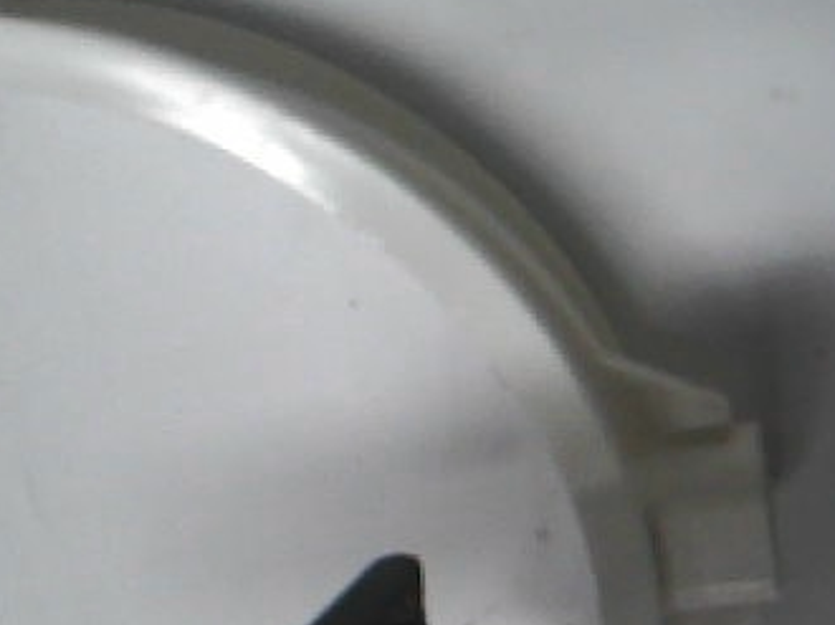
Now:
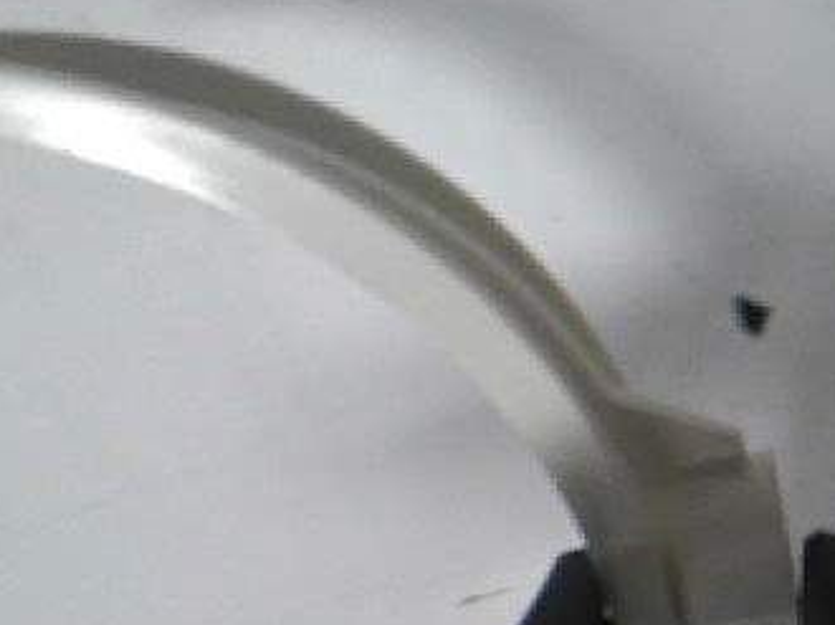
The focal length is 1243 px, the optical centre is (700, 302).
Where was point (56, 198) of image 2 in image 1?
out of view
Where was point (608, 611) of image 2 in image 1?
on the gripper
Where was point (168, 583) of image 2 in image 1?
out of view
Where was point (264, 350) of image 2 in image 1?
out of view
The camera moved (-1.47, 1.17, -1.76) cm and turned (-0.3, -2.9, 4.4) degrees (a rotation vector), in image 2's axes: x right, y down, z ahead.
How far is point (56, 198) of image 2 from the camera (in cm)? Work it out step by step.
Same point in image 1: out of view, so can't triangulate
Depth by eye ≈ 15.9 cm
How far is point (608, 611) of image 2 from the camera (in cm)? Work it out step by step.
Same point in image 1: it moves with the camera, so can't triangulate
Depth by eye ≈ 10.2 cm
